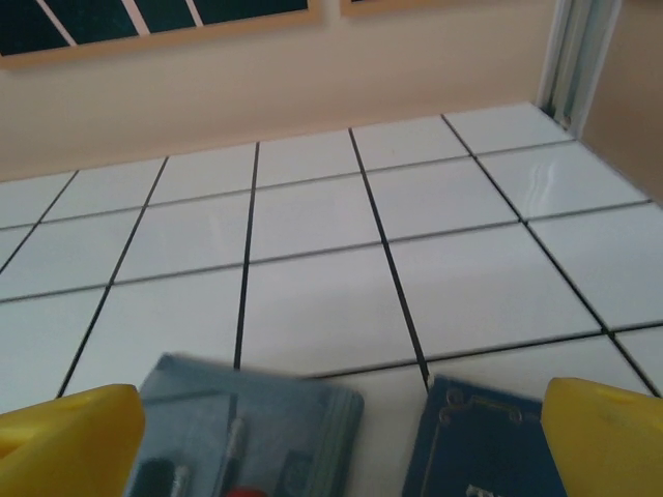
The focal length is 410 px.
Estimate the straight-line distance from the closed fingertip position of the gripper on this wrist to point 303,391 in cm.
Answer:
12.2

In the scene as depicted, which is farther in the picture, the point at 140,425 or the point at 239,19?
the point at 239,19

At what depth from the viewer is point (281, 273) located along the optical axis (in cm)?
28.1

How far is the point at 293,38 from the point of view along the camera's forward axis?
41.4 cm

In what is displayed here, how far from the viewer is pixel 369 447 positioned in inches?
7.31

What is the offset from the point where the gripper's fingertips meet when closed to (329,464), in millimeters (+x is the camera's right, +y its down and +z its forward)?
(-3, 58, 84)

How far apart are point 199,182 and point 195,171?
27 mm

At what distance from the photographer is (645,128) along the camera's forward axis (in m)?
0.36

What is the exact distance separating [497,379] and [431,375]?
0.03 meters

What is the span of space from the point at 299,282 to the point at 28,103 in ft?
1.25

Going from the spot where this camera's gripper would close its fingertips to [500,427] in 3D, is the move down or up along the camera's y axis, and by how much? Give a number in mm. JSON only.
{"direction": "down", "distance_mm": 41}

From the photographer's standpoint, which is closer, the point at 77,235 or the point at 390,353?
the point at 390,353

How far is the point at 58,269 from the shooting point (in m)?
0.32

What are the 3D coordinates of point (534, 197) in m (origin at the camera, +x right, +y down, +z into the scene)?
(0.156, -0.043, 0.313)

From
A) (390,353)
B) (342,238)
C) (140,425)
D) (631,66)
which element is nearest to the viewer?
(140,425)

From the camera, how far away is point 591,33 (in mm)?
403

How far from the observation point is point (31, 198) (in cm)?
41.1

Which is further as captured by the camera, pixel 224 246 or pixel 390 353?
pixel 224 246

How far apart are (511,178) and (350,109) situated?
204mm

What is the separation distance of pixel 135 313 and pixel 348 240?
0.15 m

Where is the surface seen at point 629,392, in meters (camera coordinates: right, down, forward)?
(0.059, 0.028, 0.080)

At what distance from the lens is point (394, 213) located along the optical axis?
0.32 meters

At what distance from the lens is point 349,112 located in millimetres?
462

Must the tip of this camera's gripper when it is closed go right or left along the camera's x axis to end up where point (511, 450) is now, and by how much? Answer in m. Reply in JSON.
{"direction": "right", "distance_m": 0.072}

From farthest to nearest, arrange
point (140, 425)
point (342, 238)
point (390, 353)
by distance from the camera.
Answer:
1. point (342, 238)
2. point (390, 353)
3. point (140, 425)

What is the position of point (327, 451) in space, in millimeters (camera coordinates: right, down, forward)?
(-1, 89, 182)

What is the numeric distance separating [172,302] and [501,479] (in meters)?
0.21
